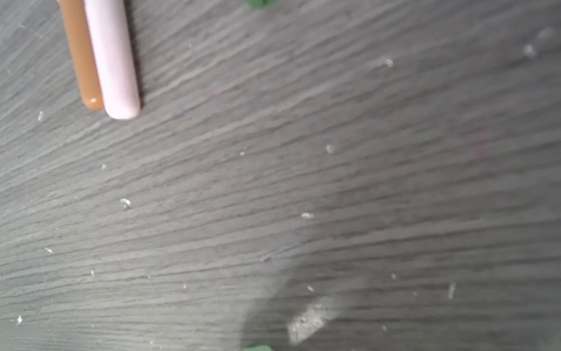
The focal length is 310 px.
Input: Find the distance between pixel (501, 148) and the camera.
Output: 6.5 centimetres
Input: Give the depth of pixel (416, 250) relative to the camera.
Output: 7.3 centimetres
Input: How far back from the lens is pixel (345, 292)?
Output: 8.1 centimetres
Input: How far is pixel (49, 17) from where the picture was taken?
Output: 11.2 centimetres
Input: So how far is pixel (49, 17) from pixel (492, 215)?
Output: 14.8 centimetres
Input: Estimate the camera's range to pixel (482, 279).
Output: 6.9 centimetres
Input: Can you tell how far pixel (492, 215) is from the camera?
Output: 6.7 centimetres
